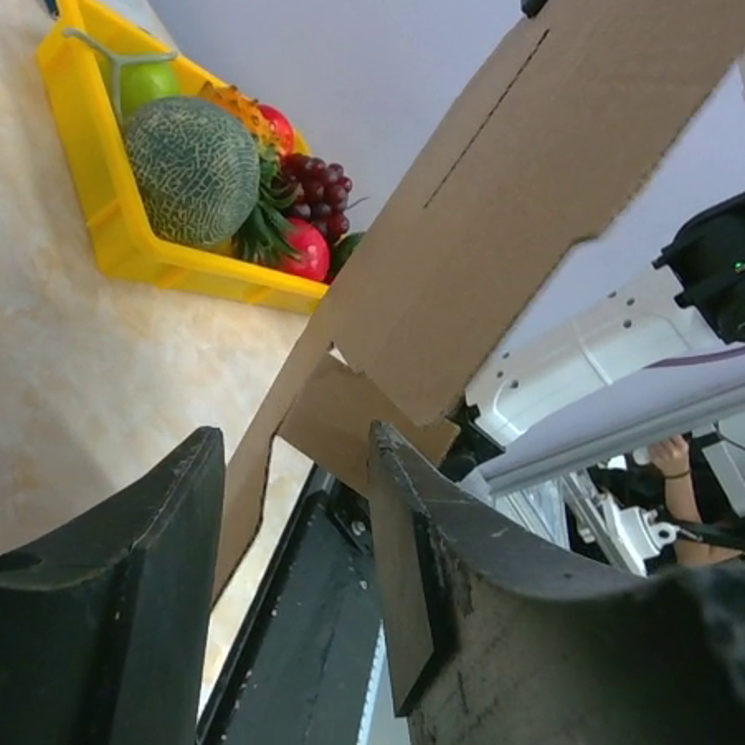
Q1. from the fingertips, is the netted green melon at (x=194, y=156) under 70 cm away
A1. yes

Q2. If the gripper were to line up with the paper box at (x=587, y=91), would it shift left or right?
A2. right

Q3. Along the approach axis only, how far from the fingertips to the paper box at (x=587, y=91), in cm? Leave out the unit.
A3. 3.8

